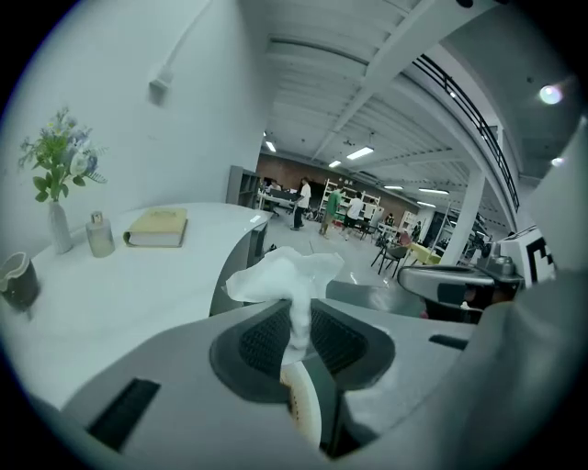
[request] Determine whether pixel column 298, row 243 is positioned at a distance of less than 4 m from the camera.
[reply] yes
[request] How far apart are pixel column 344, row 133 and pixel column 298, row 243 in real space, point to point, in meters?
[reply] 2.90 m
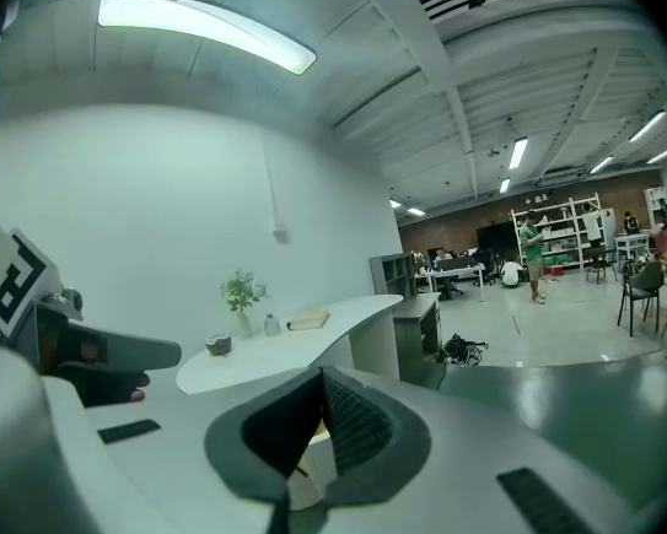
[request] Determine whether the table at column 286, row 340 is positioned at a distance of less than 2 m from the camera.
[reply] yes
[request] How far apart are pixel column 215, row 359 and the table at column 286, row 340 in real space, point to point, in meters?
[reply] 0.28 m
